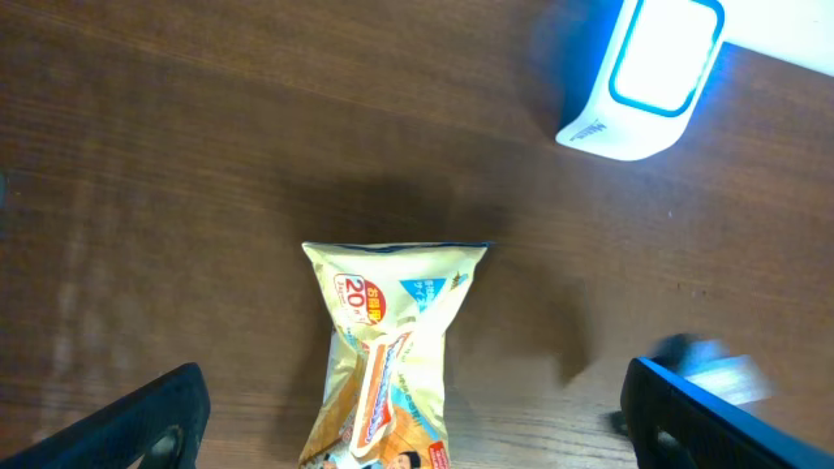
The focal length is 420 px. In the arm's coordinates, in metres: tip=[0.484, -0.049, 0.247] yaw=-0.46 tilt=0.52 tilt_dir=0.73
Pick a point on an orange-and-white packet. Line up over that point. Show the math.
Orange-and-white packet: pixel (395, 285)
Going straight down, the gripper lands at: (358, 294)
Gap right in the picture: about 0.023 m
Gap up in the picture: about 0.006 m
Picture right, in the arm's axes = (cos(yaw), sin(yaw)) = (cos(-0.46), sin(-0.46)) = (0.896, -0.444)
Picture up, in the arm's axes = (-sin(yaw), cos(yaw)) = (0.444, 0.896)
Move = gap right * picture right + gap up * picture up = 0.023 * (0.896, -0.444) + 0.006 * (0.444, 0.896) = (0.023, -0.005) m
Goal = tip + move = (0.484, -0.049) + (0.023, -0.005) = (0.507, -0.054) m
Length of the move = sqrt(0.023^2 + (-0.005)^2) = 0.024 m
Lined up before the move (within 0.02 m)? 0.024 >= 0.02, so no
